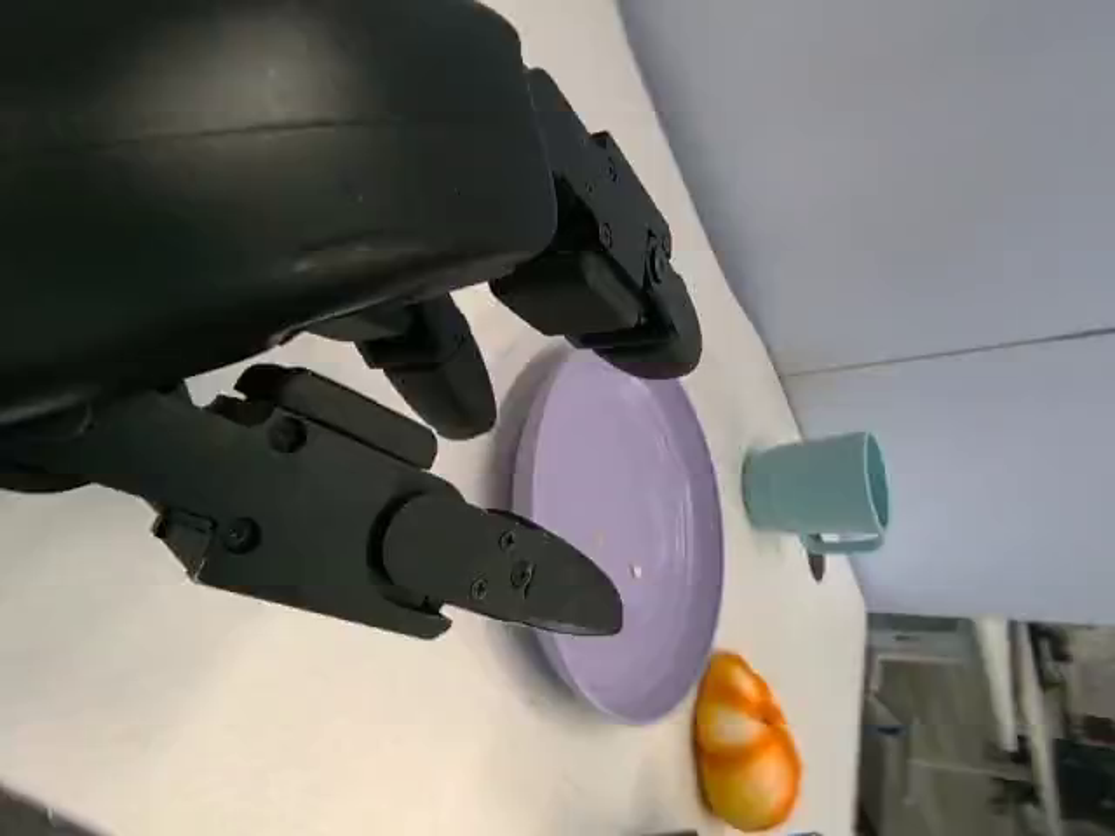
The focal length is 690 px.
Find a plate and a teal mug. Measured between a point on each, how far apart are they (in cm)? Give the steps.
Plate: at (614, 525), depth ≈ 37.8 cm
Teal mug: at (819, 493), depth ≈ 51.0 cm
Gap across the image ≈ 16.2 cm
Depth gap = 51.0 - 37.8 = 13.2 cm
Total distance = √(gap across the image² + depth gap²) = √(16.2² + 13.2²) = 20.9 cm
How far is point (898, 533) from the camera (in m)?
0.74
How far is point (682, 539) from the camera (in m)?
0.43
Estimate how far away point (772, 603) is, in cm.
57.0
